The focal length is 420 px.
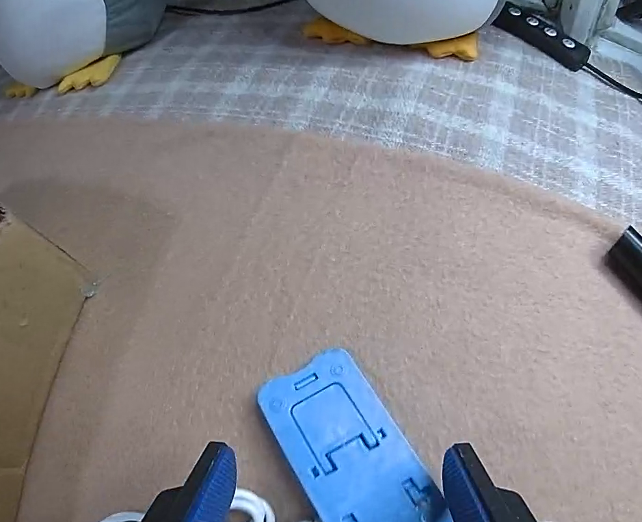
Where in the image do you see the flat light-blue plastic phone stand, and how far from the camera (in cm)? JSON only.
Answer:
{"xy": [353, 473], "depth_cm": 11.9}

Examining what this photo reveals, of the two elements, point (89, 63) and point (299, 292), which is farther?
point (89, 63)

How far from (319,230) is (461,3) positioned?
0.481 ft

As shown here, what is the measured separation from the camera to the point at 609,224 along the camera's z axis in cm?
15.8

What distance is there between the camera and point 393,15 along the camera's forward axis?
0.20 m

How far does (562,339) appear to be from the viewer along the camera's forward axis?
14.0 cm

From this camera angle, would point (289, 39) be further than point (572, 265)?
Yes

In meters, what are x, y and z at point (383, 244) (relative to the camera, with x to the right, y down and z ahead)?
(0.025, -0.007, 0.169)

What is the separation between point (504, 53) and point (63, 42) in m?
0.30

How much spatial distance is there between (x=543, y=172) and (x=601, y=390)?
0.337 feet

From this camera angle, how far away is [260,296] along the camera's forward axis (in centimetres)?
16.7

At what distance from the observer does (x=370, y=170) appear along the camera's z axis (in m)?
0.19

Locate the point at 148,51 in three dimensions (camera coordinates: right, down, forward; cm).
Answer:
(-13.1, -16.8, 28.0)

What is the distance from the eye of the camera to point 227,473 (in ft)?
0.33

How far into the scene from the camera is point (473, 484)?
0.08 meters

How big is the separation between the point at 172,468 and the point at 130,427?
0.086 ft

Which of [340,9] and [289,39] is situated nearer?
[340,9]

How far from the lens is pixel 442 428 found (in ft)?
0.44
